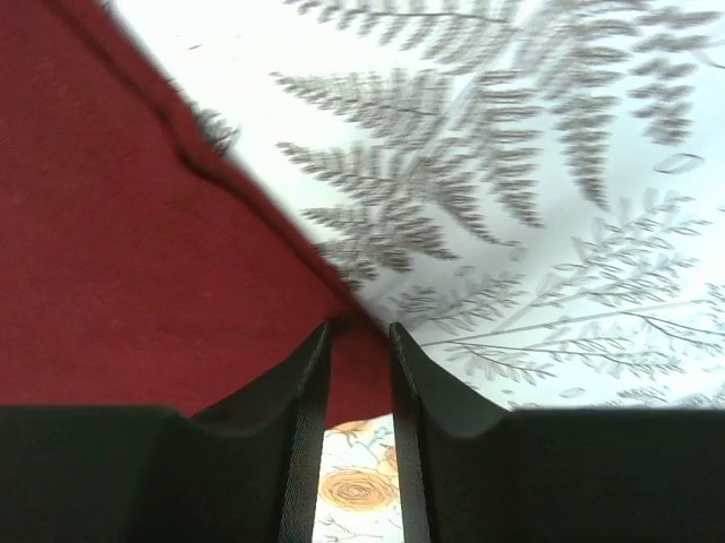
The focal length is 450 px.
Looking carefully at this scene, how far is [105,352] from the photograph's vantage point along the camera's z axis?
16.9cm

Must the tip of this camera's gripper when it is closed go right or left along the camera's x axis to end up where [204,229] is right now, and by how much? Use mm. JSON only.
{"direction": "left", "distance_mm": 47}

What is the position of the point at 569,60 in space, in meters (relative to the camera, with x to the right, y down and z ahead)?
(0.048, -0.051, 0.103)

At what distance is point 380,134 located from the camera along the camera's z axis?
0.116 metres

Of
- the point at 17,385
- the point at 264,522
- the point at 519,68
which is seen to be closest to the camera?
the point at 264,522

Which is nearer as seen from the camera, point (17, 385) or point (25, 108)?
point (25, 108)

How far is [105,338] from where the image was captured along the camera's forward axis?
16.5cm

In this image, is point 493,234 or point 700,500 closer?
point 700,500

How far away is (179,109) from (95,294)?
77 millimetres

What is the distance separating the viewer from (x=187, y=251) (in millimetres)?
140

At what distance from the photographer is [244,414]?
75 mm

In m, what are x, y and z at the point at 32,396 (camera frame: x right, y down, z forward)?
(-0.142, 0.051, 0.188)

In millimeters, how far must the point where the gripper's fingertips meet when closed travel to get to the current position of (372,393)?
36

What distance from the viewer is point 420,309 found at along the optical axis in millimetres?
149

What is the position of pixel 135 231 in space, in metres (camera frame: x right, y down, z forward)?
(-0.071, -0.014, 0.137)

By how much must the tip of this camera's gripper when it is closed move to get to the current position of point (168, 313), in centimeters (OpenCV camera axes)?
(-6.7, -0.6, 0.7)

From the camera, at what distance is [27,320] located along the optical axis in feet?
0.533

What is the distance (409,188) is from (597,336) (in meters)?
0.085

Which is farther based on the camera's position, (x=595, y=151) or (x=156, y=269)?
(x=156, y=269)

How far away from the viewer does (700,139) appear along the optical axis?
111mm

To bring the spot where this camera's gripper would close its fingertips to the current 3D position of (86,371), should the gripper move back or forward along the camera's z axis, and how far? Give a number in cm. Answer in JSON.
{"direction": "forward", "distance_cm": 2.8}

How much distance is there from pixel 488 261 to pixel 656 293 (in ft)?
0.180

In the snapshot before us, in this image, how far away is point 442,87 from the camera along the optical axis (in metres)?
0.109

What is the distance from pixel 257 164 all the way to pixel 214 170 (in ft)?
0.041

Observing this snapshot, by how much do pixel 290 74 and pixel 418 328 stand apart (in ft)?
0.292

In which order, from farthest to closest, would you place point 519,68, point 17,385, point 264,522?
point 17,385
point 519,68
point 264,522

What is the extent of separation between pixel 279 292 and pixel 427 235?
2.06 inches
